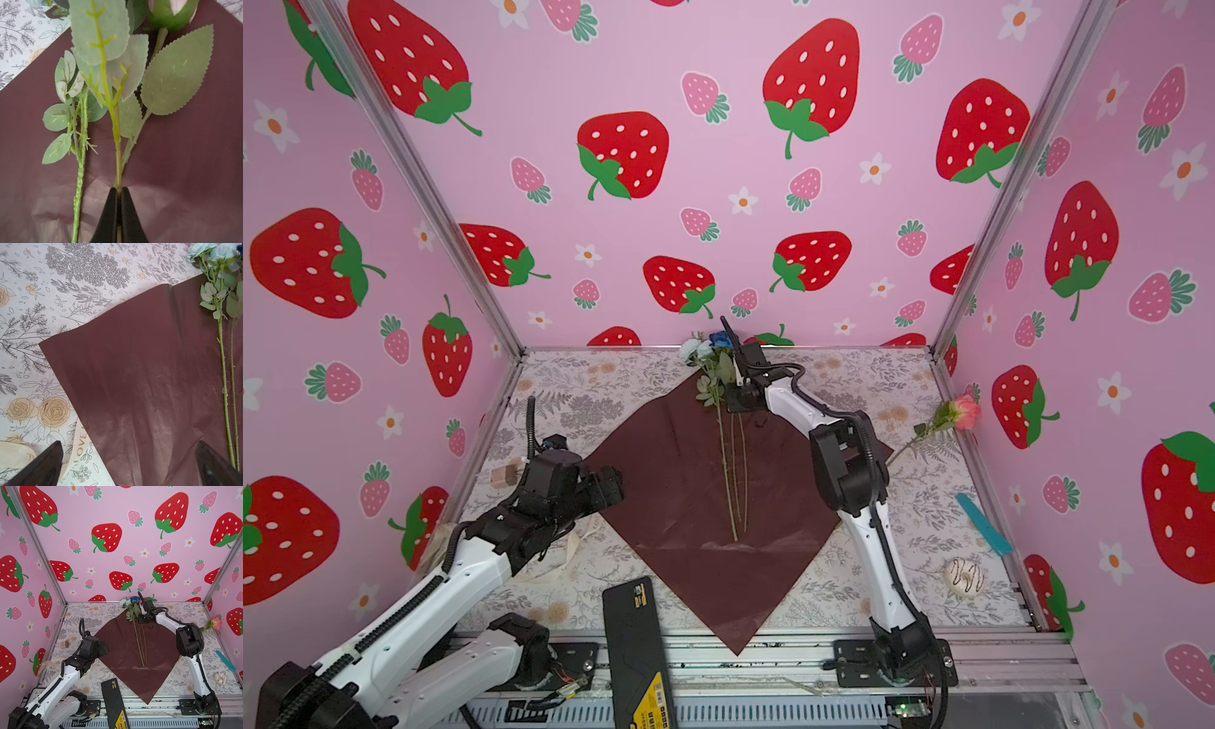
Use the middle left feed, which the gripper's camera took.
How far laterally do the gripper fingers have to travel to be aligned with the cream ribbon at (81, 440)?
A) 6.7 cm left
B) 6.7 cm right
A
how far forward along the approach axis is the cream ribbon at (81, 440) relative to the finger tips
A) 6.8 cm
B) 3.4 cm
C) 4.8 cm
D) 9.6 cm
A
